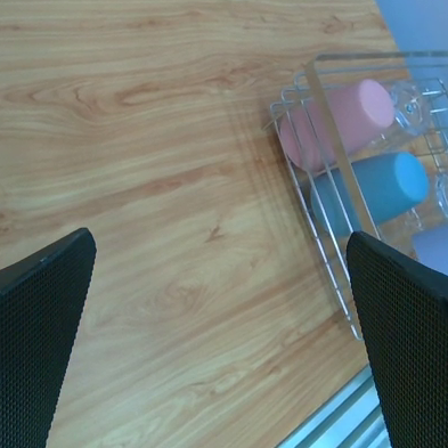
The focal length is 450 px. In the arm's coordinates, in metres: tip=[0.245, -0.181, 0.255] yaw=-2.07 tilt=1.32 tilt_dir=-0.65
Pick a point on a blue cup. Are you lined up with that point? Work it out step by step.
Blue cup: at (393, 179)
Spot straight below the gripper: (53, 315)
Gap right in the picture ≈ 0.261 m
Gap up in the picture ≈ 0.130 m
Picture right, in the arm's axes = (cos(yaw), sin(yaw)) = (cos(-2.07), sin(-2.07)) = (-0.479, -0.878)
Picture up, in the arm's axes = (-sin(yaw), cos(yaw)) = (0.878, -0.479)
Move = gap right × picture right + gap up × picture up = 0.261 × (-0.479, -0.878) + 0.130 × (0.878, -0.479) = (-0.011, -0.291) m
New position = tip + move = (0.245, -0.181) + (-0.011, -0.291) = (0.234, -0.472) m
Length of the move = √((-0.011)² + (-0.291)²) = 0.291 m
Lined up (within 0.02 m)? 0.291 ≥ 0.02, so no
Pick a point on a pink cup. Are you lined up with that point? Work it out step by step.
Pink cup: at (360, 107)
Spot straight below the gripper: (53, 315)
Gap right in the picture ≈ 0.224 m
Gap up in the picture ≈ 0.194 m
Picture right, in the arm's axes = (cos(yaw), sin(yaw)) = (cos(-2.07), sin(-2.07)) = (-0.479, -0.878)
Picture up, in the arm's axes = (-sin(yaw), cos(yaw)) = (0.878, -0.479)
Move = gap right × picture right + gap up × picture up = 0.224 × (-0.479, -0.878) + 0.194 × (0.878, -0.479) = (0.063, -0.290) m
New position = tip + move = (0.245, -0.181) + (0.063, -0.290) = (0.308, -0.471) m
Length of the move = √(0.063² + (-0.290)²) = 0.297 m
Lined up (within 0.02 m)? 0.297 ≥ 0.02, so no
